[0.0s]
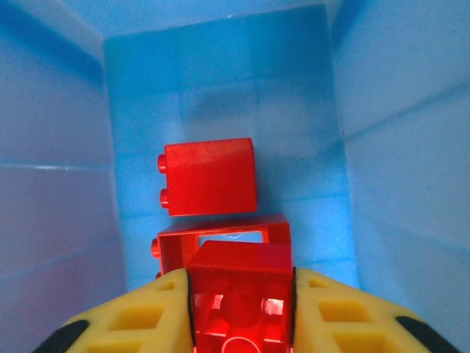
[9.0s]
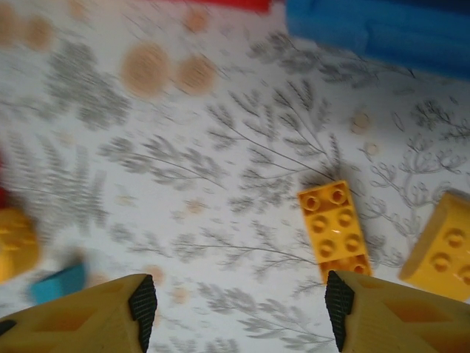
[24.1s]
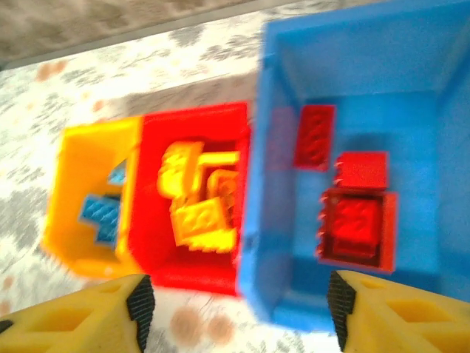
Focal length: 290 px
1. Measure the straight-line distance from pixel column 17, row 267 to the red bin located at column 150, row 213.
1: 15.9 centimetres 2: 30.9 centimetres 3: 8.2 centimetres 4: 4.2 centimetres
2
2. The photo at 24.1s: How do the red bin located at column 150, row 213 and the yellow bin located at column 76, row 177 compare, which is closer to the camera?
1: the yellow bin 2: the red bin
2
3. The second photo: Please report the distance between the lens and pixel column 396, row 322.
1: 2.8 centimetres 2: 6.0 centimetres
2
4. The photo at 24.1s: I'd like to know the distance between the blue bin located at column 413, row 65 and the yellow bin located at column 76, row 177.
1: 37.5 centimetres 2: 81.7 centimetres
1
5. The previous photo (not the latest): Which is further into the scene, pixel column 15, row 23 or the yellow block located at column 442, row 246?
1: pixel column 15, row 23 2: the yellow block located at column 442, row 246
1
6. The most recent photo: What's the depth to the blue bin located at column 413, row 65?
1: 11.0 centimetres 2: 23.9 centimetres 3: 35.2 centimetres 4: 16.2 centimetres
2
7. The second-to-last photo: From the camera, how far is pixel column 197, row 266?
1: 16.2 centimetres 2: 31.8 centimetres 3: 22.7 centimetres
3
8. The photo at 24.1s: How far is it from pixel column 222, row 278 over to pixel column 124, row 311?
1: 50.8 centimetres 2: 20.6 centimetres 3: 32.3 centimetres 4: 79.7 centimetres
2
